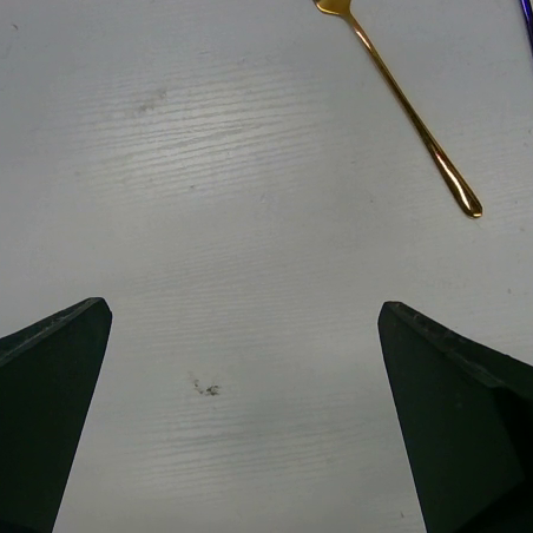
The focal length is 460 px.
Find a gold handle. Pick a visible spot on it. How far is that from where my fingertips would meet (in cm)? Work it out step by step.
Where the fingertips would meet: pixel (243, 310), depth ≈ 14.9 cm
Gold handle: pixel (460, 190), depth ≈ 28.2 cm
Ahead = object depth - fingertip depth = 28.2 - 14.9 = 13.3 cm
Right of the fingertips ≈ 12.8 cm
Down from the fingertips ≈ -5.8 cm
Straight-line distance = sqrt(ahead^2 + right^2 + down^2) = sqrt(13.3^2 + 12.8^2 + (-5.8)^2) = 19.3 cm
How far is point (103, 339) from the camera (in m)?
0.146
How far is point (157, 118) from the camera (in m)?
0.293
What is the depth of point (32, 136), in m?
0.298
